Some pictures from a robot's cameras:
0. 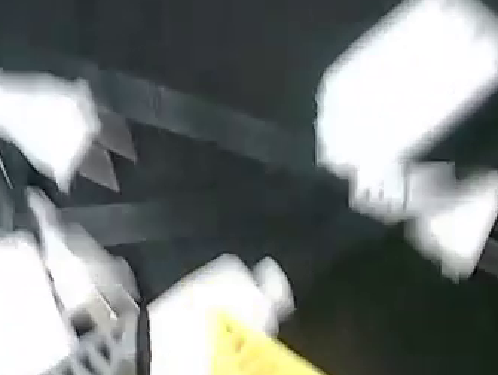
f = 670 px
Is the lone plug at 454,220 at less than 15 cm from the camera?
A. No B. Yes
A
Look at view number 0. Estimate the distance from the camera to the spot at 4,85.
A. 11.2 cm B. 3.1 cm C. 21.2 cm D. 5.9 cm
C
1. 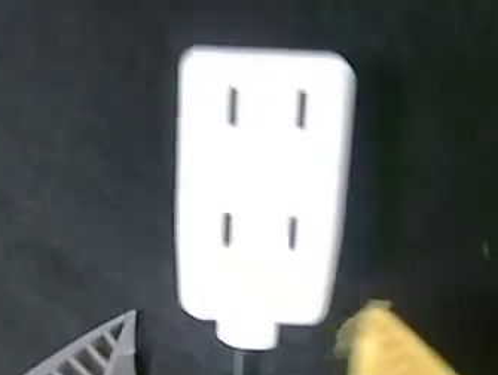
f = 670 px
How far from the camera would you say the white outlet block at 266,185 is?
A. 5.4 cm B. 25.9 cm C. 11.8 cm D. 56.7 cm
C
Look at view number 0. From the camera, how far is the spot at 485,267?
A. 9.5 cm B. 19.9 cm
B
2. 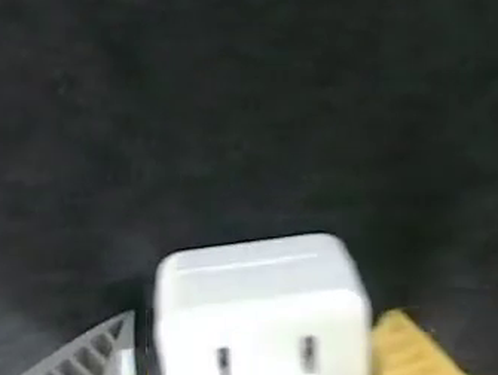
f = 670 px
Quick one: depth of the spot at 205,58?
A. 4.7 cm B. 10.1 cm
B
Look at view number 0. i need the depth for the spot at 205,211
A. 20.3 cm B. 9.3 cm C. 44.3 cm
A
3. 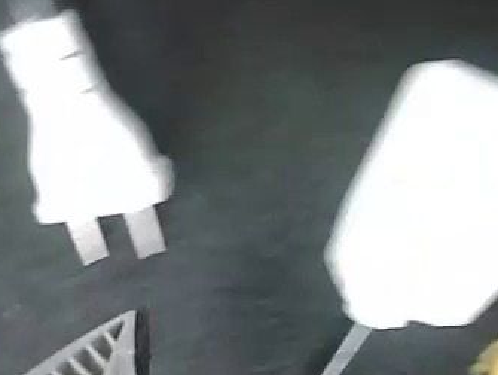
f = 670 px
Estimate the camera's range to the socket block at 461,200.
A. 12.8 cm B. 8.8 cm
A
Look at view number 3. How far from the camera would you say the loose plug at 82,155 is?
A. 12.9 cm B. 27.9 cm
A
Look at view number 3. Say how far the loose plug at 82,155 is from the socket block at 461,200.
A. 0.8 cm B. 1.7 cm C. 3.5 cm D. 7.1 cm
D
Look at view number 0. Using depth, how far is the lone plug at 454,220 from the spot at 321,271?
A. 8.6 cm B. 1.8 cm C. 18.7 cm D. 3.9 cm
D
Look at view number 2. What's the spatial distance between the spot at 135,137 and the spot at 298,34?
2.9 cm.
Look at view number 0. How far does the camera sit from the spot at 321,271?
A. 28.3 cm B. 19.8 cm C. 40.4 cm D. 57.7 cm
B
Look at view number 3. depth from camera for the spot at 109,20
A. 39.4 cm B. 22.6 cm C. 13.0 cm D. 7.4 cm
C
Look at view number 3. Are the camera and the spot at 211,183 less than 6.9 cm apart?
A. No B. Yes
A
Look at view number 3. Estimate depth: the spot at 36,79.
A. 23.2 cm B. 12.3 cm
B
